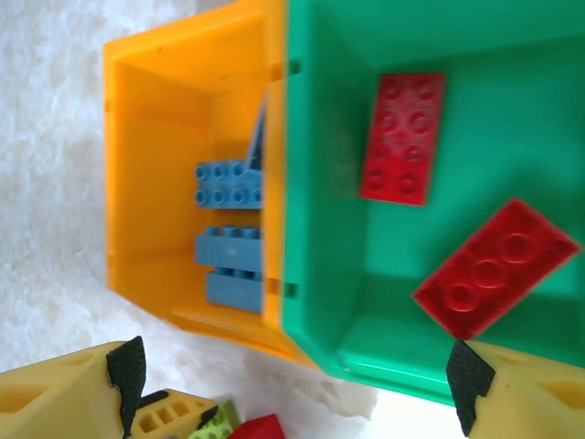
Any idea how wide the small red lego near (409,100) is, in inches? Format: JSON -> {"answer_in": 1.3}
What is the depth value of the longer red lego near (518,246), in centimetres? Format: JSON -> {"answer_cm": 15.3}
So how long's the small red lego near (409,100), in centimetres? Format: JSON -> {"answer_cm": 6.2}
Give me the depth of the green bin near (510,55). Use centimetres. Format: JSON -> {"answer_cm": 16.8}
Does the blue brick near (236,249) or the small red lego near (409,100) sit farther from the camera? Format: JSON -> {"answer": "blue brick"}
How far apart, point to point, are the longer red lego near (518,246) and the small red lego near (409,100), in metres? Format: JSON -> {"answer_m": 0.083}
